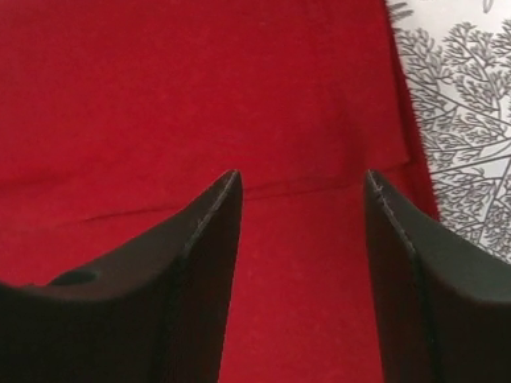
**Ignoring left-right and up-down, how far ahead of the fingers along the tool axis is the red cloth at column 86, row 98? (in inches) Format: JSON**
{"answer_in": 2.3}

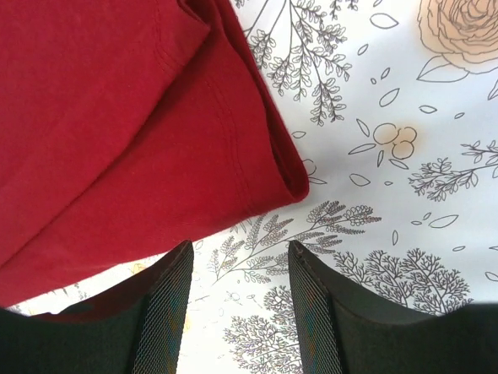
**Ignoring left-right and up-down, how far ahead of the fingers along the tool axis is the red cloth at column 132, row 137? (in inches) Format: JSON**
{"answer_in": 2.7}

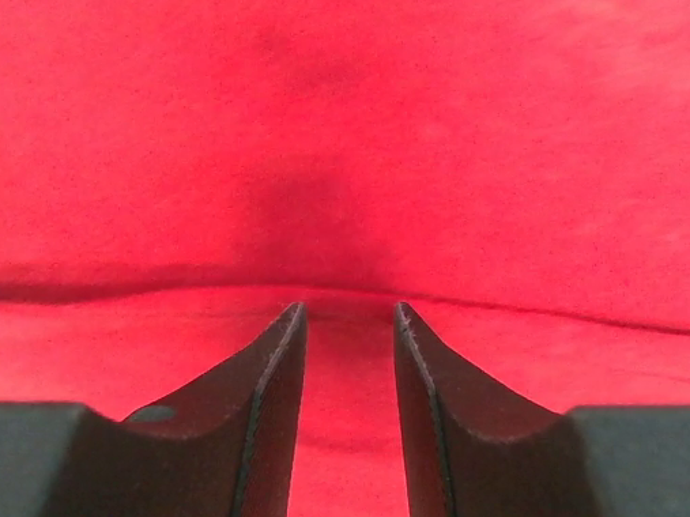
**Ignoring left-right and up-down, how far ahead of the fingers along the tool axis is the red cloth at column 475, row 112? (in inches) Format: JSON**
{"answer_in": 1.5}

